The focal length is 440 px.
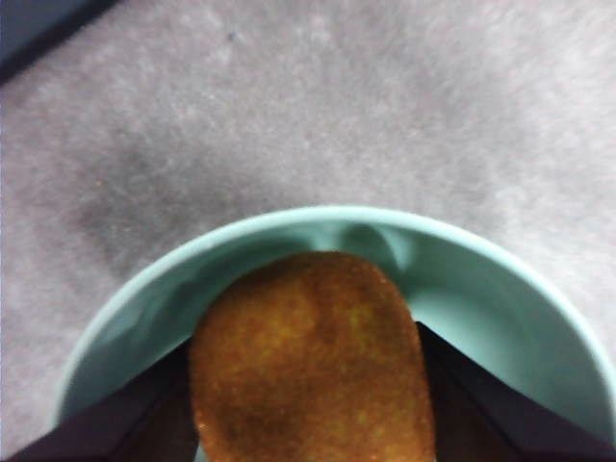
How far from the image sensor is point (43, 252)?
143 mm

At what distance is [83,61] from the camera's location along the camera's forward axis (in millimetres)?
132

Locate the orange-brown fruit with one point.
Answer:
(309, 366)

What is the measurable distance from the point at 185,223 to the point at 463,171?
8.9 centimetres

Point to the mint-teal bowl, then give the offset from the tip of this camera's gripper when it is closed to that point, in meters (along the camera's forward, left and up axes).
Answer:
[480,270], offset (0.007, -0.048, 0.018)

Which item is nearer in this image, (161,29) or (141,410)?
(141,410)

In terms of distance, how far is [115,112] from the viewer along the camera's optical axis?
0.134m

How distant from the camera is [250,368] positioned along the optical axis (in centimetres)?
8.7

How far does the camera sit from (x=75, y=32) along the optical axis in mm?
130

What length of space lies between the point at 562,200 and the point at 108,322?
13.3 cm

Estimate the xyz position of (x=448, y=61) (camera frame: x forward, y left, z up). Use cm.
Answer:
(12.9, -3.9, 5.0)

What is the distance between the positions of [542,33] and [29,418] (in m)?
0.210

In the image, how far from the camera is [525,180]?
0.135m

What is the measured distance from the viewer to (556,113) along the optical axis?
5.16 inches

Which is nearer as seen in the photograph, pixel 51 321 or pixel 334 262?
pixel 334 262

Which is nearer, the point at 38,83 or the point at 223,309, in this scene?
the point at 223,309

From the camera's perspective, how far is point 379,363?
0.293 feet

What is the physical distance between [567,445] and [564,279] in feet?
0.274

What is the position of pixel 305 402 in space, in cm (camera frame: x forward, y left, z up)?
(8.6, 0.2, -3.4)
